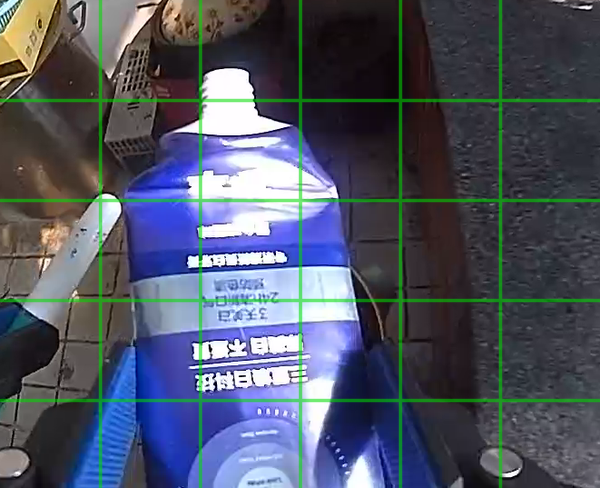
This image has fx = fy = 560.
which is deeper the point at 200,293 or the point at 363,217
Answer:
the point at 363,217
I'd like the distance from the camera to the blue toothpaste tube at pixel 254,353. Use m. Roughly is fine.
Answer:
0.11 metres
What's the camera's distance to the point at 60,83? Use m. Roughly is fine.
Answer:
0.99 metres
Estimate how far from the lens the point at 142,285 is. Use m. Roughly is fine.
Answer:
0.12 metres
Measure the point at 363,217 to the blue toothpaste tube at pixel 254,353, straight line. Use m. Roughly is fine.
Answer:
1.01 metres
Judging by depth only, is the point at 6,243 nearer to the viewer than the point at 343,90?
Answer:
no
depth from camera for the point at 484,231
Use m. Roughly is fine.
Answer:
0.23 metres
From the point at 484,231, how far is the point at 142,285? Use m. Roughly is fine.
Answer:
0.16 metres
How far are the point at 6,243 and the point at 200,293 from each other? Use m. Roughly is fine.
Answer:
1.31 metres
